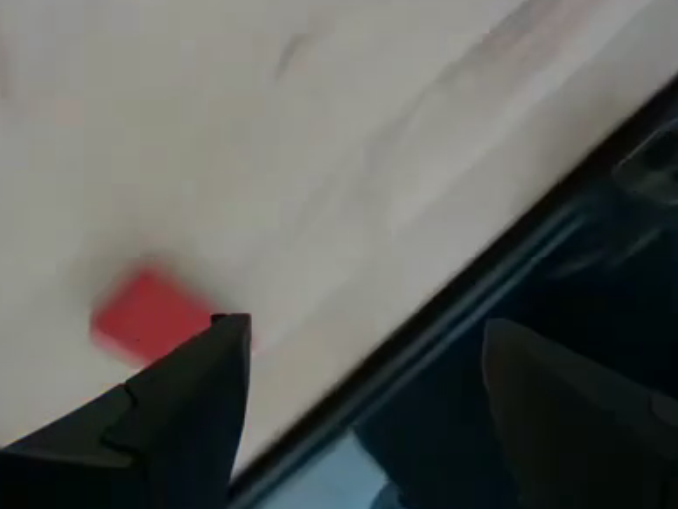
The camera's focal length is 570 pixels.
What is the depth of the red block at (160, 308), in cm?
24.3
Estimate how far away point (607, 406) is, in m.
0.07
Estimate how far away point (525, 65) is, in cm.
28.0
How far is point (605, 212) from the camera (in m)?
0.31
